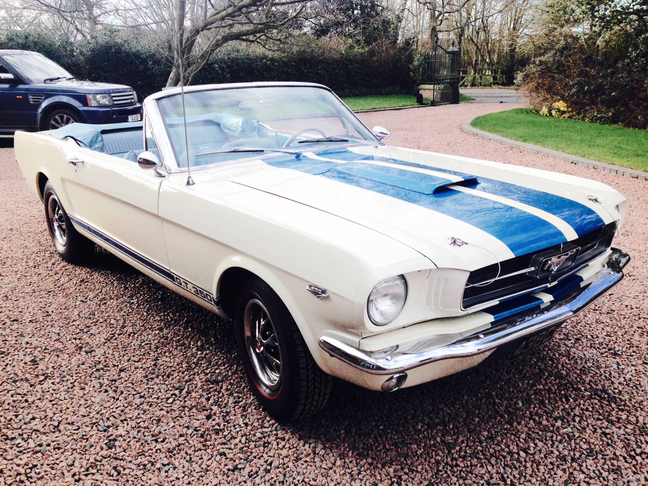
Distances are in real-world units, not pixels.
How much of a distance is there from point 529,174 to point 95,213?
9.50ft

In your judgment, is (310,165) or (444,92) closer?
(310,165)

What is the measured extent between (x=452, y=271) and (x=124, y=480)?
1.58m

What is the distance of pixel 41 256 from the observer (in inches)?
183

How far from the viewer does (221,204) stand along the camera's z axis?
2.40 m

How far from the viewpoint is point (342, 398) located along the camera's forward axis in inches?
101

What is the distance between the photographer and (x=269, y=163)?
304 centimetres

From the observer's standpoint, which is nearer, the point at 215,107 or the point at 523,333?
the point at 523,333

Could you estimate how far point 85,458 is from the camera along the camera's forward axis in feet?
7.19

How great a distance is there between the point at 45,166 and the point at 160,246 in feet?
6.87

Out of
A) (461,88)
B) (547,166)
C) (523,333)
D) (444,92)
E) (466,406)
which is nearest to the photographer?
(523,333)

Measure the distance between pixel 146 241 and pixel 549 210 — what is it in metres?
2.22

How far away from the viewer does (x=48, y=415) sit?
2.47 meters

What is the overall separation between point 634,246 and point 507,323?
3.21m

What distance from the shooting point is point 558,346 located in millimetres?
2988

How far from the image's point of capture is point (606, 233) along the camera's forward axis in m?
2.58

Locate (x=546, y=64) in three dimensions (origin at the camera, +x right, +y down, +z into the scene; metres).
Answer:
(6.41, -5.16, 14.55)

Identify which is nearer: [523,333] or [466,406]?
[523,333]

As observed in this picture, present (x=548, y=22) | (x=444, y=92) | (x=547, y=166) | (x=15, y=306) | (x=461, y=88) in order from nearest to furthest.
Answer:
(x=15, y=306)
(x=547, y=166)
(x=548, y=22)
(x=444, y=92)
(x=461, y=88)

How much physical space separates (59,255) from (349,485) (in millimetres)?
3715

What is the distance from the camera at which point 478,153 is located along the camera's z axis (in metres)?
8.93

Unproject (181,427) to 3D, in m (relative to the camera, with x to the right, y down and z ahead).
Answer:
(-0.67, 0.87, 2.37)

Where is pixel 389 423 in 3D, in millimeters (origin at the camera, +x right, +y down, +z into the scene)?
(310, 852, 2377)
